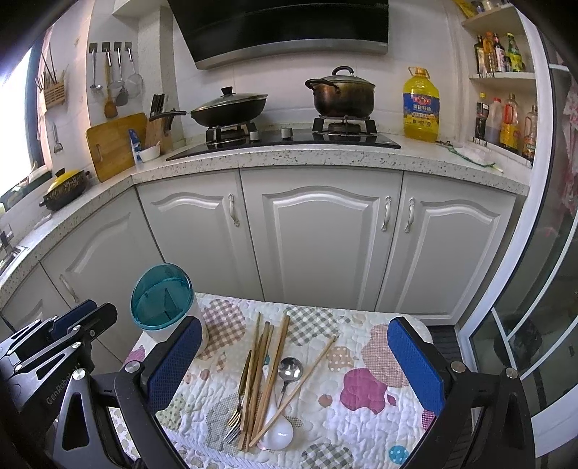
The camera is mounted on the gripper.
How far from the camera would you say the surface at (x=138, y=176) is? 614 mm
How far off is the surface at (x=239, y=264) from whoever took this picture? 809 mm
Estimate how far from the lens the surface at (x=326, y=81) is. 531 mm
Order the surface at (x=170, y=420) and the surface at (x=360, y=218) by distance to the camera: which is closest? the surface at (x=170, y=420)
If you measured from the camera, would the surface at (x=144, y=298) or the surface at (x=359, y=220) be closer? the surface at (x=144, y=298)
